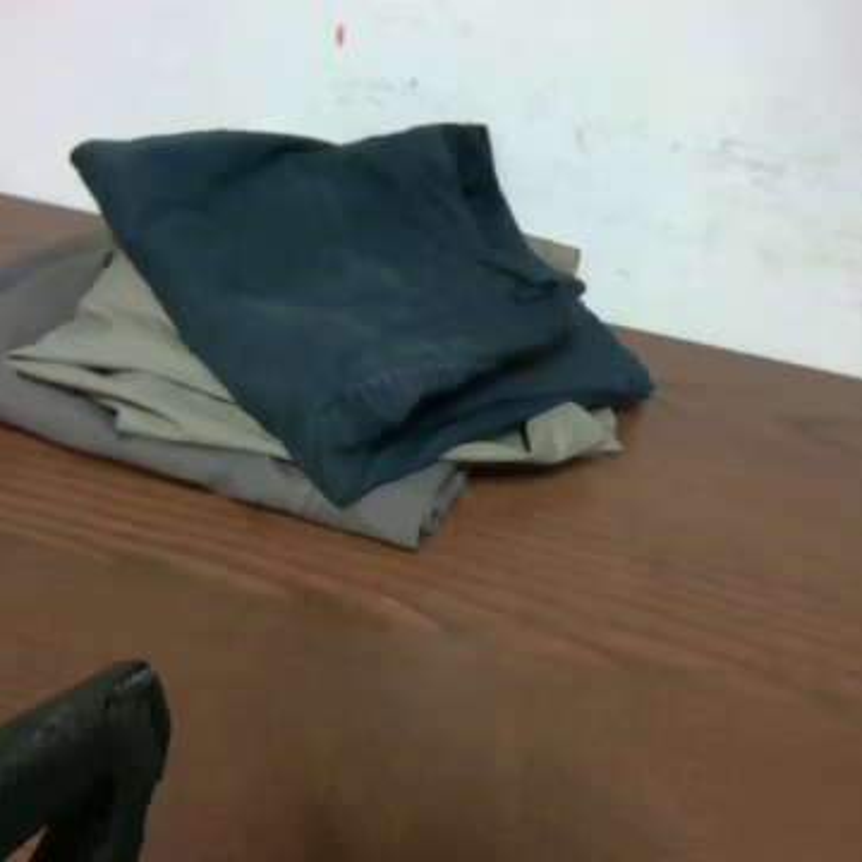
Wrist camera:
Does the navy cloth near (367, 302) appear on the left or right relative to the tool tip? That's left.
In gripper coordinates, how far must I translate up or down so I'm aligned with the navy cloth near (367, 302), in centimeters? It's 4.6 cm down.
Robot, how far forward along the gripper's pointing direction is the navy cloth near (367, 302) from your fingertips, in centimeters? 32.5 cm in the pointing direction.
